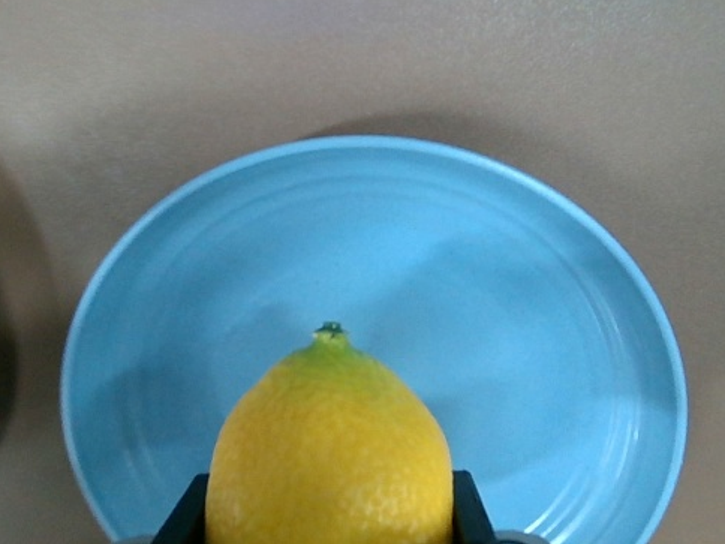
Tell me the distance from the viewpoint to pixel x=201, y=493. In cm, please.
Answer: 14.1
So which is further, the lemon seen at x=327, y=475 or the blue plate seen at x=519, y=295?
Answer: blue plate
How do pixel x=541, y=531 and pixel x=640, y=303 compare, which is closer to the camera?
Answer: pixel x=640, y=303
